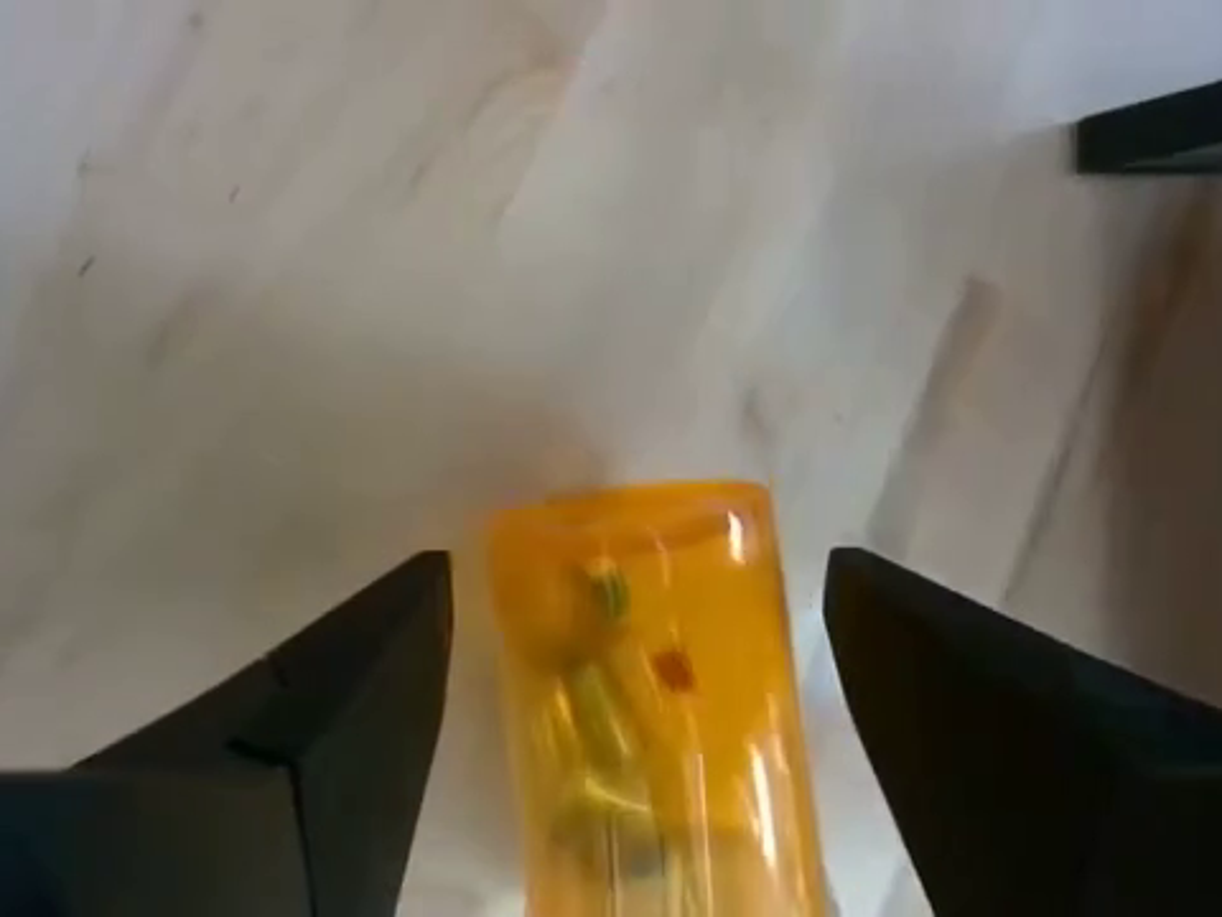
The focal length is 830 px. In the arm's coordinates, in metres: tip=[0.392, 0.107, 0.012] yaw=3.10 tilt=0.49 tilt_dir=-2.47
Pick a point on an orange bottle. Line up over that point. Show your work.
Orange bottle: pixel (637, 668)
Going straight down, the gripper lands at: (657, 593)
Gap right in the picture ≈ -0.006 m
Gap up in the picture ≈ -0.008 m
Picture right, in the arm's axes = (cos(yaw), sin(yaw)) = (cos(3.10), sin(3.10)) = (-0.999, 0.042)
Picture up, in the arm's axes = (-sin(yaw), cos(yaw)) = (-0.042, -0.999)
Move = gap right · picture right + gap up · picture up = -0.006 · (-0.999, 0.042) + (-0.008) · (-0.042, -0.999) = (0.006, 0.008) m
Target = tip + move = (0.392, 0.107) + (0.006, 0.008) = (0.398, 0.115) m
Length of the move = √(0.006² + 0.008²) = 0.010 m
Lined up already (within 0.02 m)? 0.010 < 0.02, so yes
